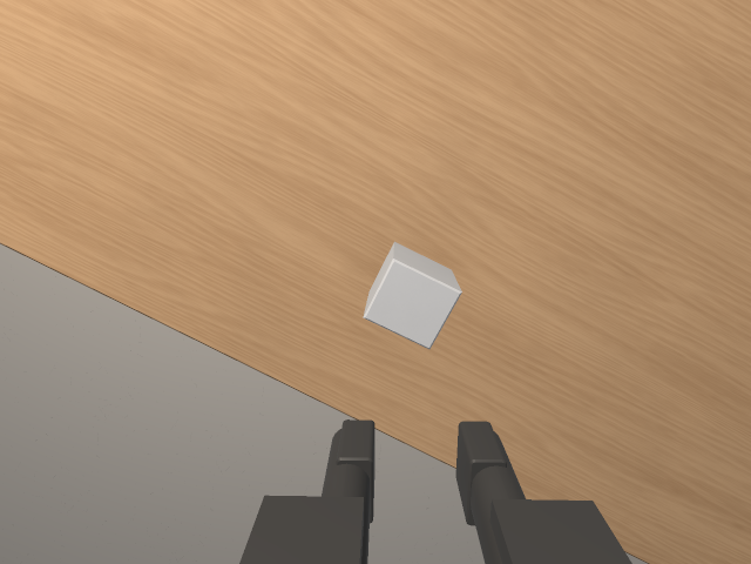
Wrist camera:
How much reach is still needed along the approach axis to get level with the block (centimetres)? ~9.0 centimeters
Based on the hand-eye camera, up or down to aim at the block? up
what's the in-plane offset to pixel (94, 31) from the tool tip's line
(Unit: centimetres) left by 16.4 centimeters; up by 15.3 centimeters
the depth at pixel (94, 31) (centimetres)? ~24.1 centimeters
